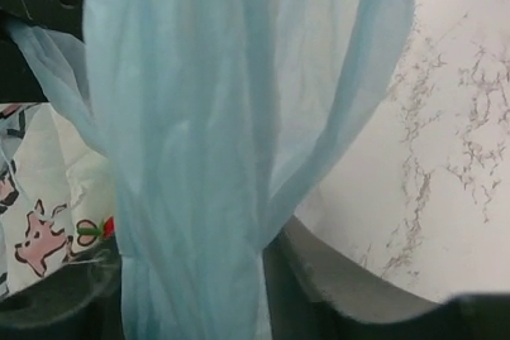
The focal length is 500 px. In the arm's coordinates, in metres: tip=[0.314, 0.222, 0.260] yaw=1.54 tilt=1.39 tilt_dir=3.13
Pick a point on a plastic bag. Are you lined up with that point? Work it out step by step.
Plastic bag: at (22, 204)
Where the gripper would land if lowered vertically: (239, 335)
Offset right in the picture ≈ -0.076 m
Offset up in the picture ≈ 0.018 m
Picture right, in the arm's axes = (cos(yaw), sin(yaw)) = (cos(1.54), sin(1.54)) = (0.031, 1.000)
Picture up, in the arm's axes = (-sin(yaw), cos(yaw)) = (-1.000, 0.031)
Move = offset right × picture right + offset up × picture up = -0.076 × (0.031, 1.000) + 0.018 × (-1.000, 0.031) = (-0.020, -0.075) m
Target = tip + move = (0.314, 0.222) + (-0.020, -0.075) = (0.294, 0.147) m
Length of the move = √((-0.020)² + (-0.075)²) = 0.078 m
Lined up (within 0.02 m)? 0.078 ≥ 0.02, so no
